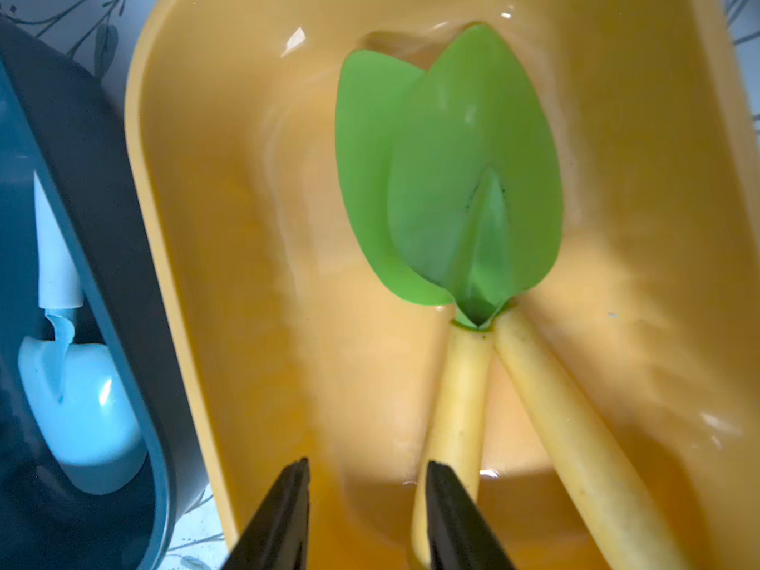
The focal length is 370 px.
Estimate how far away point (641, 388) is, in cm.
14.8
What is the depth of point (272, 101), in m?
0.166
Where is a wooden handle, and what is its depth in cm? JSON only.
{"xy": [645, 558], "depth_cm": 11.9}
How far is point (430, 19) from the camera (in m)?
0.153
